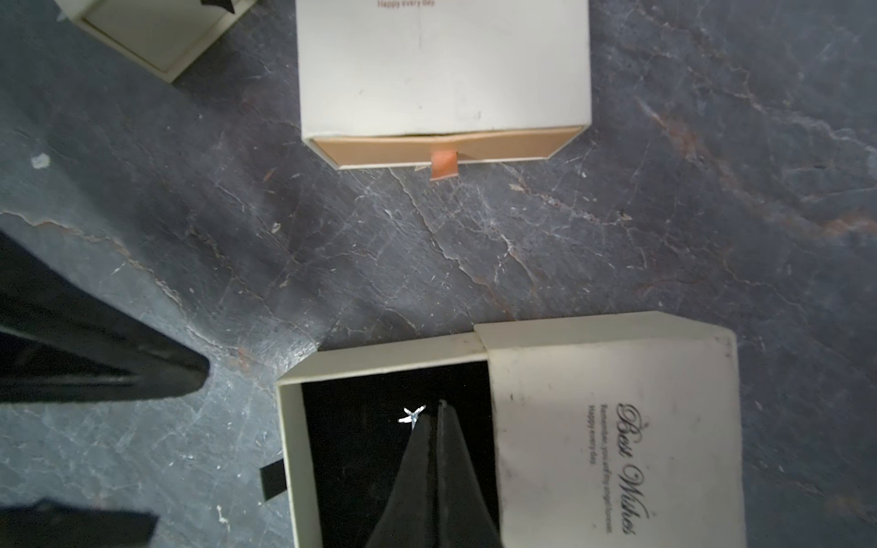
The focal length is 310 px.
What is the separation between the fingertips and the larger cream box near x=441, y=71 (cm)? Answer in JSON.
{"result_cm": 10.8}
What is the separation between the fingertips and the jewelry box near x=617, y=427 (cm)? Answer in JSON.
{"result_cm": 5.9}
